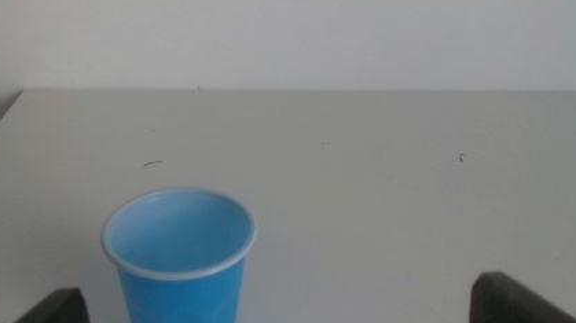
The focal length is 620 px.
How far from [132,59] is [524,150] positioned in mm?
383

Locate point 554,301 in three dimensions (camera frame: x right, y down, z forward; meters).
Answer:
(0.161, 0.085, 0.384)

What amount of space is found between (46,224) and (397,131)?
32.0 centimetres

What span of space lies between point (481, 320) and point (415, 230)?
33.7cm

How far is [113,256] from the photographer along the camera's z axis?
28.1 centimetres

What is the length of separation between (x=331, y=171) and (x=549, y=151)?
0.201 m

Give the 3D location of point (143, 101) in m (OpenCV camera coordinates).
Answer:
(-0.145, -0.061, 0.621)

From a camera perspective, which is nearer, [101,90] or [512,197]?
[512,197]

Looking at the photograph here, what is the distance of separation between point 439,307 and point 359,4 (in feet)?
1.109

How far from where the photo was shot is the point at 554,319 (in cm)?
9.6

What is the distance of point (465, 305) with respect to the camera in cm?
37.6

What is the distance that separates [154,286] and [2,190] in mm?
246

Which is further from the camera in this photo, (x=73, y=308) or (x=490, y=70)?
(x=490, y=70)

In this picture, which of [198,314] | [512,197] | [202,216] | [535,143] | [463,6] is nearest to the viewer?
[198,314]

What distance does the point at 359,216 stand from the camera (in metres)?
0.455

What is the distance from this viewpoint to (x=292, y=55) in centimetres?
63.4

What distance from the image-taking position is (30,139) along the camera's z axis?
0.541 metres

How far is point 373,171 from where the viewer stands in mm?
515

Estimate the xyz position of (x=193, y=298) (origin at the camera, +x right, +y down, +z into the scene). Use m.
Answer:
(-0.044, 0.063, 0.285)

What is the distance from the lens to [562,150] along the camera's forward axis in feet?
1.858

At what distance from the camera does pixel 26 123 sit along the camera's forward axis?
56.7cm

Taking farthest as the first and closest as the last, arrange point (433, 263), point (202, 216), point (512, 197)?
point (512, 197), point (433, 263), point (202, 216)

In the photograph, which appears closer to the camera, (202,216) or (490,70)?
(202,216)
